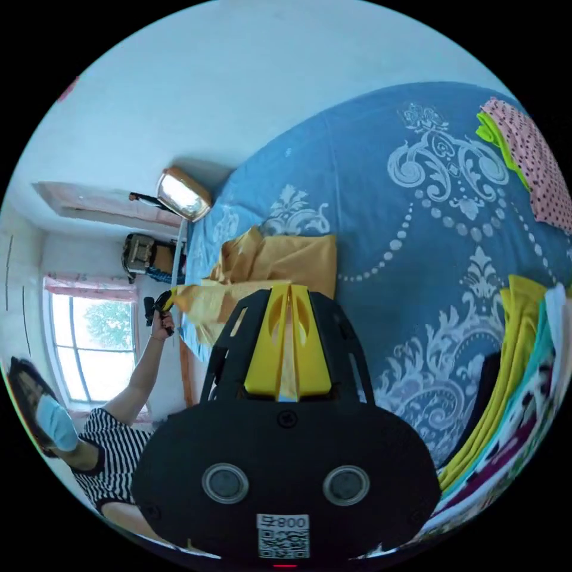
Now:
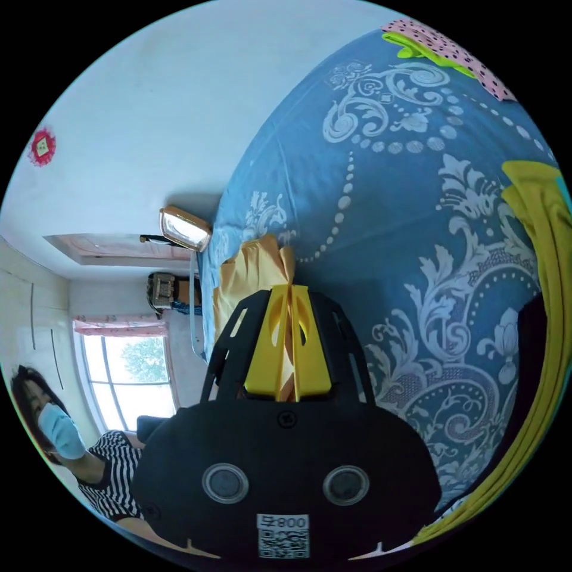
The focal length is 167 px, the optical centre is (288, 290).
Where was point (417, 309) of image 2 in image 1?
[428, 341]
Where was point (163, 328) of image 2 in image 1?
[133, 293]
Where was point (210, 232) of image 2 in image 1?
[211, 205]
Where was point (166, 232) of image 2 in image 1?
[161, 195]
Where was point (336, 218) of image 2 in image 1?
[385, 255]
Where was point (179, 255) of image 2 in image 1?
[164, 219]
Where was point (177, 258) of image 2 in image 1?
[162, 221]
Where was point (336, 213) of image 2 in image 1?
[386, 250]
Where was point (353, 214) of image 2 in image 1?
[400, 257]
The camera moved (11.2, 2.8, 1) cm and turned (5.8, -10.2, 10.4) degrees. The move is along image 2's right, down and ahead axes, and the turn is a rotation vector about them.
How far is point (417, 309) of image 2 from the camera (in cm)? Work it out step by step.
In image 1: (428, 341)
Lens distortion: too large to triangulate
Depth by eye ≈ 11.4 cm
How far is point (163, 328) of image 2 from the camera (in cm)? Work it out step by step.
In image 1: (133, 293)
Lens distortion: too large to triangulate
Depth by eye ≈ 235.0 cm
